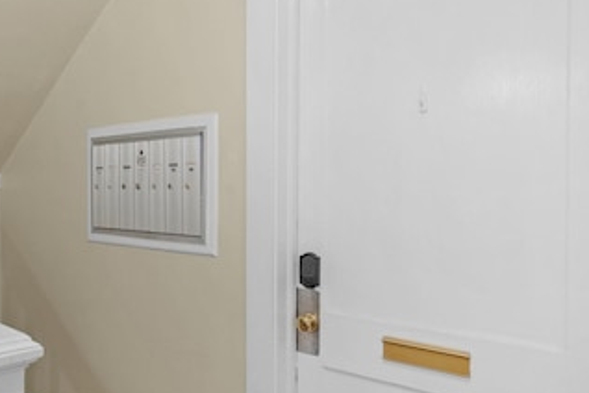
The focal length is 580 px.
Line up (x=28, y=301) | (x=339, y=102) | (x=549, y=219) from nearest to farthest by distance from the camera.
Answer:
(x=549, y=219), (x=339, y=102), (x=28, y=301)

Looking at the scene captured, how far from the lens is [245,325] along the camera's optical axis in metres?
1.95

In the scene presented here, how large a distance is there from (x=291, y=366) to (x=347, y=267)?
377 millimetres

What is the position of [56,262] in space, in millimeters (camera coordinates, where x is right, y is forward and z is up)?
(-1140, 2639, -317)

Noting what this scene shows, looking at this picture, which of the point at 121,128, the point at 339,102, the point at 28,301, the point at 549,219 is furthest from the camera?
the point at 28,301

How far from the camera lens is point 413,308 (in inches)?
69.0

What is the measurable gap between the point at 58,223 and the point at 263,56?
4.56 ft

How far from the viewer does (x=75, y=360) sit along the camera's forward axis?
2538 mm

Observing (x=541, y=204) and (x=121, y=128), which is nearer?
(x=541, y=204)

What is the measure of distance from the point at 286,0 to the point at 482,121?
0.71 meters

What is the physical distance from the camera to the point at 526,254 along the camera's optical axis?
159cm

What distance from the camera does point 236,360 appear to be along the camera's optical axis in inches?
78.2

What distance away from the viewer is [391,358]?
5.85 feet

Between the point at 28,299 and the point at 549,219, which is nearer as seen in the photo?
the point at 549,219

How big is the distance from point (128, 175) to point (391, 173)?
1.06 m

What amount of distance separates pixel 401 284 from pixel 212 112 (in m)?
0.84

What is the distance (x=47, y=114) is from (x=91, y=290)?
87 cm

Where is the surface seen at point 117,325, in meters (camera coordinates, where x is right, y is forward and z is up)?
(-0.75, 2.36, -0.55)

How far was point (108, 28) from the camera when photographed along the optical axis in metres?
2.34

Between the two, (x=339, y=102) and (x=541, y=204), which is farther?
(x=339, y=102)

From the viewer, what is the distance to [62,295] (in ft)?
8.55

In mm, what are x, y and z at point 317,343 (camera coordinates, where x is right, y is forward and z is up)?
(63, 1919, -473)

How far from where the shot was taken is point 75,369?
2538 millimetres
